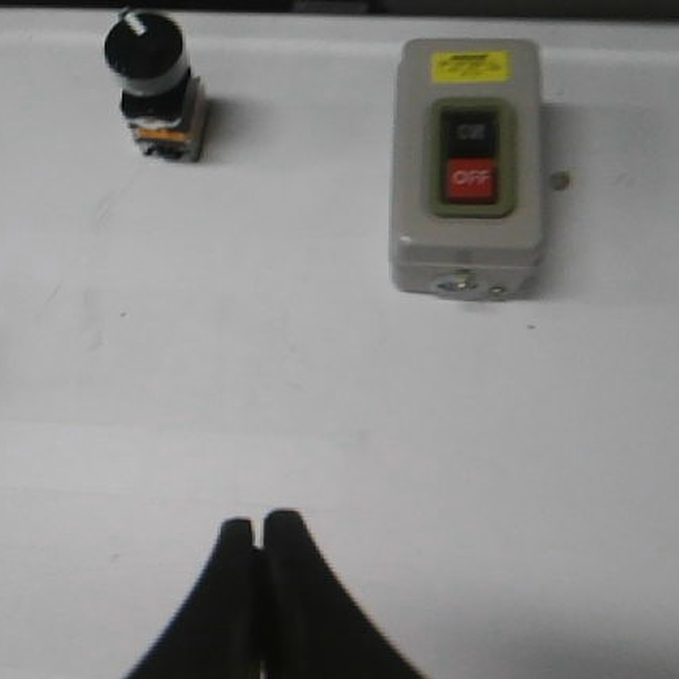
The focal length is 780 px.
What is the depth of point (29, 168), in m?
0.394
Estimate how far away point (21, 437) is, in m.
0.349
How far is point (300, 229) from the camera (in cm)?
37.0
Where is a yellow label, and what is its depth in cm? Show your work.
Location: (456, 67)
Edge pixels: (430, 67), (510, 67)
Size in the image = 510 - 430 = 80 px
True size: about 3.2 cm
Distance = focal length * true size / size in the image = 780 * 3.2 / 80 = 31.2 cm
